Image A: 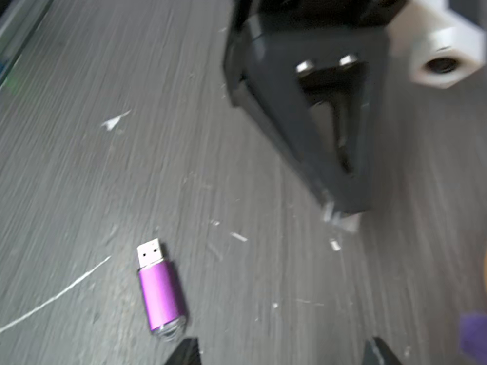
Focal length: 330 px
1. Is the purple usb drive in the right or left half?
Left
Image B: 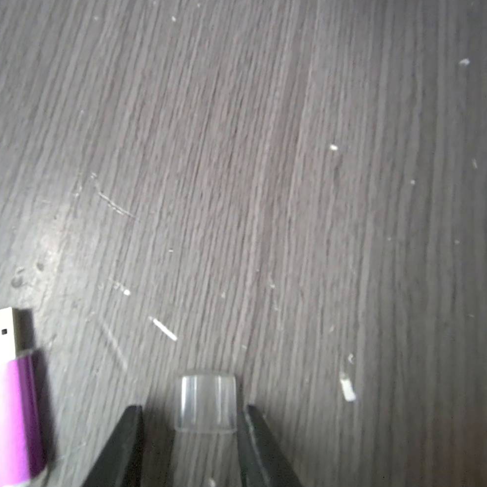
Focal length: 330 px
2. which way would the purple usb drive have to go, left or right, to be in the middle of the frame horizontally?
Right
